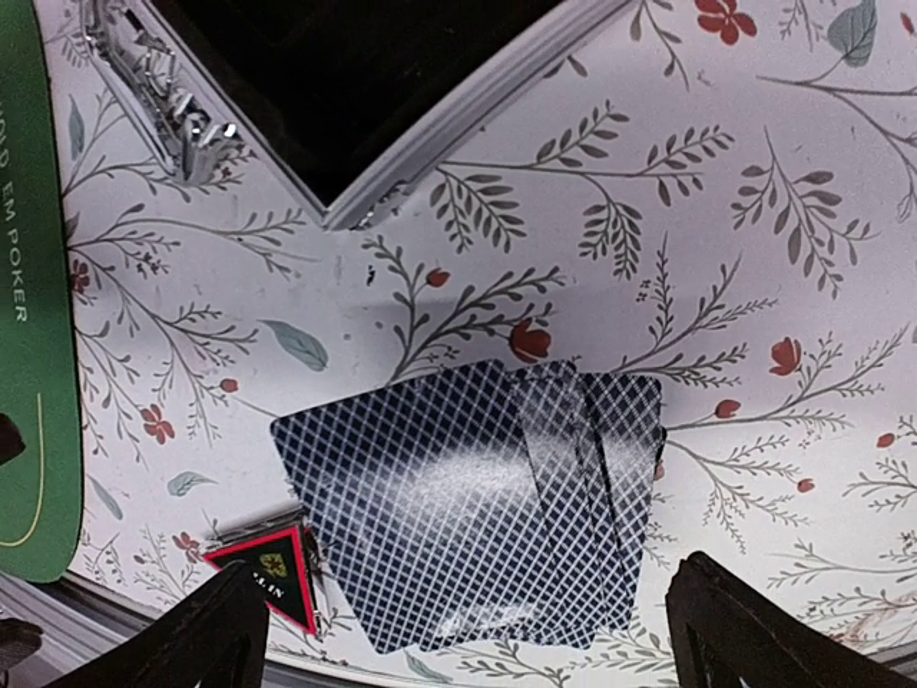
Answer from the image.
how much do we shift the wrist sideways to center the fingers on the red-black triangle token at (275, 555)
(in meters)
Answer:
0.072 to the left
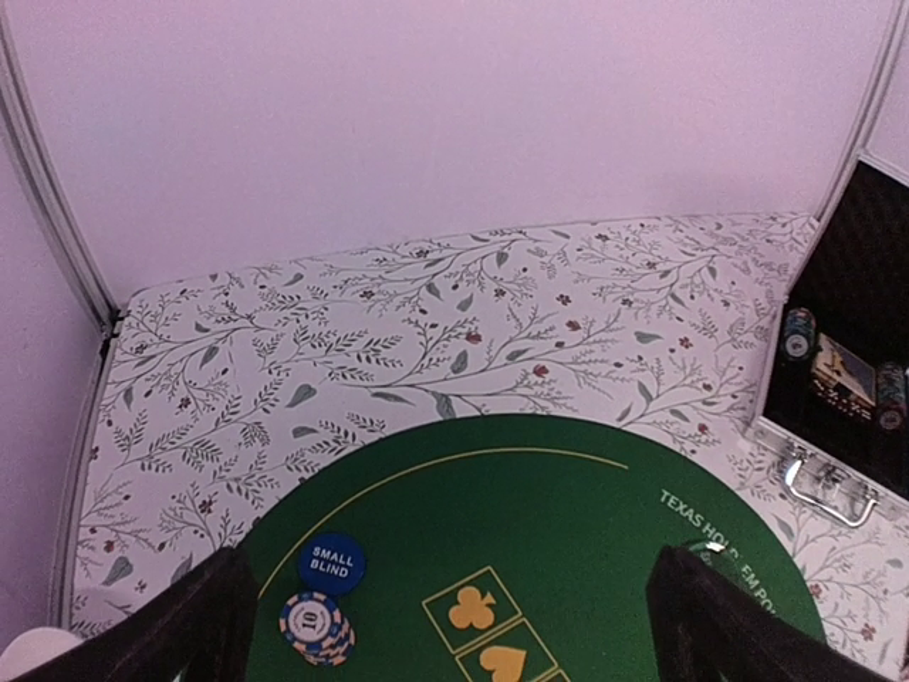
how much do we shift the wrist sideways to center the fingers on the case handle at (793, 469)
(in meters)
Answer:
0.317 to the right
